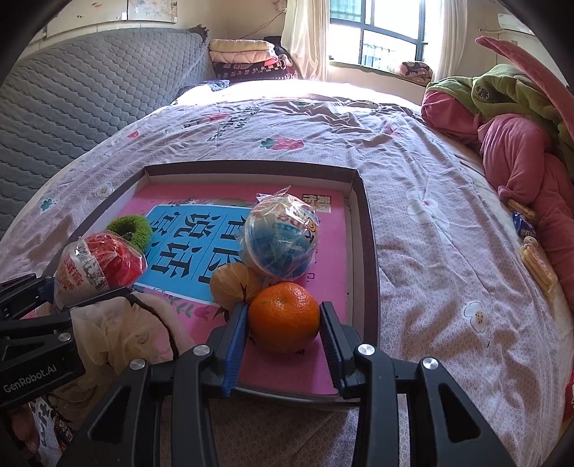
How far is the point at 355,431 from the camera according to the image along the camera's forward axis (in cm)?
8.7

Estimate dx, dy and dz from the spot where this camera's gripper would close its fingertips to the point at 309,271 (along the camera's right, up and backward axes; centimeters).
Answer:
(1.7, 2.2, -3.4)

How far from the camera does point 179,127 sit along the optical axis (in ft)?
1.44

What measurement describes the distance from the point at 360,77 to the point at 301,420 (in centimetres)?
289.9

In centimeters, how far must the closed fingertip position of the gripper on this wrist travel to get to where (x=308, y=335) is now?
2.9

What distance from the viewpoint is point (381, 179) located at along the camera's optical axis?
0.27 metres

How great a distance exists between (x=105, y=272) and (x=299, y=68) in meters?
2.54

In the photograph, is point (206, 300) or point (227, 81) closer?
point (206, 300)

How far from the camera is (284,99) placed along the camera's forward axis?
590 mm

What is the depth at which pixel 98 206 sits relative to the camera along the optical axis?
0.20 metres

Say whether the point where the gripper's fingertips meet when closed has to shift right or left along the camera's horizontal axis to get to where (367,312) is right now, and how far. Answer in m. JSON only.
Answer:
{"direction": "right", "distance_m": 0.047}

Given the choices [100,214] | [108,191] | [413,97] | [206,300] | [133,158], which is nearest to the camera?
[206,300]

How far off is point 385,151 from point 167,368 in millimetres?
421

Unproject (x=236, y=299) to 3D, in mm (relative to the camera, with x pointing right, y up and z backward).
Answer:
(-29, -29, -129)

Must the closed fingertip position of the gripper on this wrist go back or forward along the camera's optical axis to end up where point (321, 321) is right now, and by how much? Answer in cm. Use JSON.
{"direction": "back", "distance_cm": 2.4}

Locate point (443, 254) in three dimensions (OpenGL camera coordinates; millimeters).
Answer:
(152, -3, -171)

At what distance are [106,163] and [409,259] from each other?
57.2 centimetres

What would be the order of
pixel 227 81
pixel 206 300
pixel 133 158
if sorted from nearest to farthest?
1. pixel 206 300
2. pixel 133 158
3. pixel 227 81

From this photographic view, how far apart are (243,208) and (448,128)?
2.513ft

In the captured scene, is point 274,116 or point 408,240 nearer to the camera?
point 408,240

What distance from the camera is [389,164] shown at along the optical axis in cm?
30.6

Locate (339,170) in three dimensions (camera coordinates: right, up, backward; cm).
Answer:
(6.0, 9.1, -22.9)

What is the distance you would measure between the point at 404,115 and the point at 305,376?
29.03 inches

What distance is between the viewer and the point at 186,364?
66 mm

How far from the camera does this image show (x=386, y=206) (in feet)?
0.75

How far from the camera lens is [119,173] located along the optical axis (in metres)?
0.29
